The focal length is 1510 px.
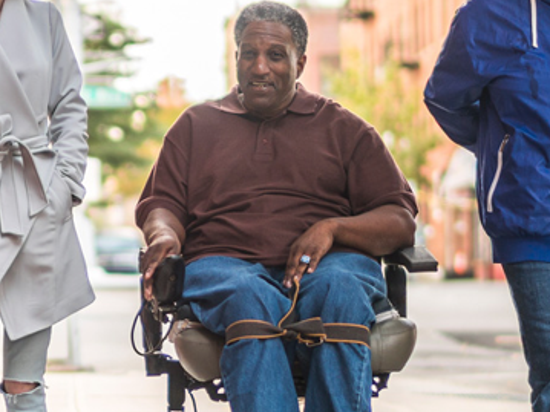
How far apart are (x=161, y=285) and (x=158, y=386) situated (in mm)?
6341

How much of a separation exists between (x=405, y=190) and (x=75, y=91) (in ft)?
3.65

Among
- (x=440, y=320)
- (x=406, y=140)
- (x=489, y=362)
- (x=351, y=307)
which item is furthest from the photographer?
(x=406, y=140)

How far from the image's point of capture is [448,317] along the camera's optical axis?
2103cm

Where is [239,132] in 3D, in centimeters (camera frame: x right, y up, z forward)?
(-12, 24, 501)

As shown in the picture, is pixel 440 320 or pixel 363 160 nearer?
pixel 363 160

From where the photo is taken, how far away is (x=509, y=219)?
476 cm

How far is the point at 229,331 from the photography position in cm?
439

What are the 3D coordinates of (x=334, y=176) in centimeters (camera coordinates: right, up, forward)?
(20, 10, 496)

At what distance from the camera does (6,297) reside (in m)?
4.48

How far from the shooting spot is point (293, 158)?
16.2ft

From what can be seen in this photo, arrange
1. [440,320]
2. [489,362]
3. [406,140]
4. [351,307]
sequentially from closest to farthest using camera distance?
1. [351,307]
2. [489,362]
3. [440,320]
4. [406,140]

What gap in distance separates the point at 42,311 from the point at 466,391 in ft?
22.8

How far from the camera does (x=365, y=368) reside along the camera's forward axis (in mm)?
4372

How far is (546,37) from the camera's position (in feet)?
15.8

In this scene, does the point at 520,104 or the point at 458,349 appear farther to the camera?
the point at 458,349

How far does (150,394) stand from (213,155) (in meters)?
5.46

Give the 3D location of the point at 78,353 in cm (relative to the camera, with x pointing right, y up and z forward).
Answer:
(-161, -121, 1239)

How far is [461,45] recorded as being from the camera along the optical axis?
192 inches

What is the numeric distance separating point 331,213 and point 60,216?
90 cm

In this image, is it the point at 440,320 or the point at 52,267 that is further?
the point at 440,320

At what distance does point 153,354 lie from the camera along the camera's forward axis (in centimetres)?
468

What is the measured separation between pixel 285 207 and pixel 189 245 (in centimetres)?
34
